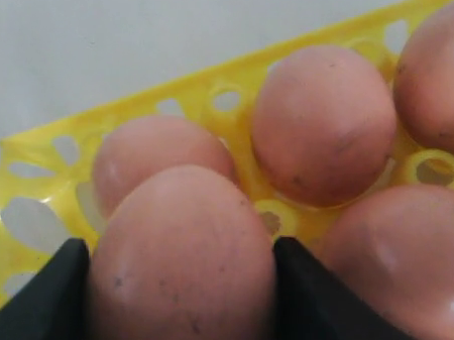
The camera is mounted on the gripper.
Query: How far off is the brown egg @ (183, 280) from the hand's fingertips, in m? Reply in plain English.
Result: My estimate: 0.030m.
